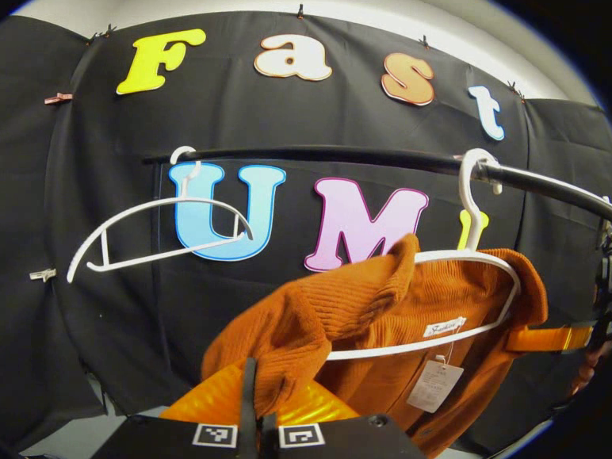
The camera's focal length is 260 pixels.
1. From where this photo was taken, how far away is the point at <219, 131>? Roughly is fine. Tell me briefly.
Roughly 63 cm.
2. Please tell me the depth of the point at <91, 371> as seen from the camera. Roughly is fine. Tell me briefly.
63 cm.
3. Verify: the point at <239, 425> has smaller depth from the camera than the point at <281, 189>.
yes
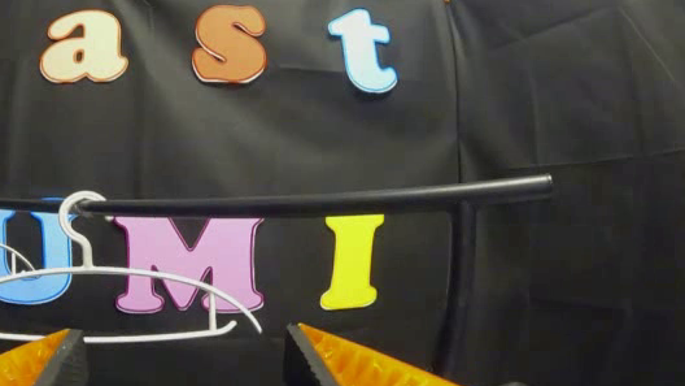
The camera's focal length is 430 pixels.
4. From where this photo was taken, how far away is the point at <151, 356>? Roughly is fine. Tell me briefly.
Roughly 89 cm.
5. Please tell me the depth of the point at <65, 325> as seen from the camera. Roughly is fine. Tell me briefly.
82 cm.
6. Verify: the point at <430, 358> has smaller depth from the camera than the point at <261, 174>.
no
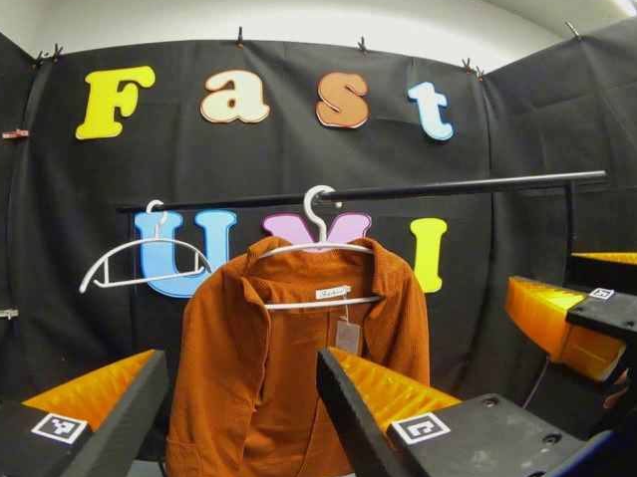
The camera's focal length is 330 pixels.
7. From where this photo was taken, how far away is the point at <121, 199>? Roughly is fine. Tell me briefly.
Roughly 86 cm.
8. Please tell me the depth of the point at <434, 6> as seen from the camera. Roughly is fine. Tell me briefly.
134 cm.
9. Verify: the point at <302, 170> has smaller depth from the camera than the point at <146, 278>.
no
